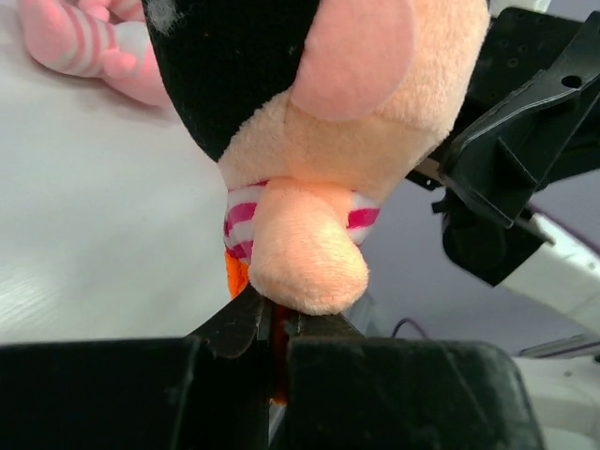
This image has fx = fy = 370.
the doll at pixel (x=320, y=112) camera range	0.100 meters.
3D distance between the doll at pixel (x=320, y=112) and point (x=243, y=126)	0.025 meters.
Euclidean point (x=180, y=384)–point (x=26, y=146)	0.409 meters.
